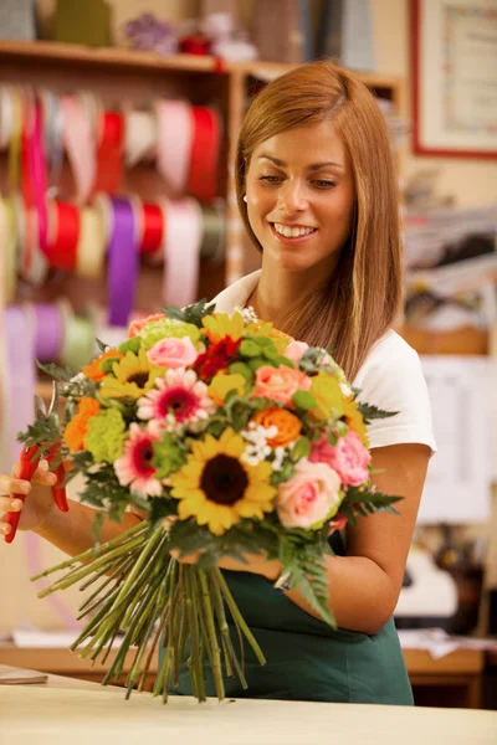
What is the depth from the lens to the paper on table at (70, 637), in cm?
421.6
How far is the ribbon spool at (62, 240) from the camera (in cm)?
478.8
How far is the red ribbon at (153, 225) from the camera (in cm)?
491.8
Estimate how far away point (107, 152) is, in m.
4.98
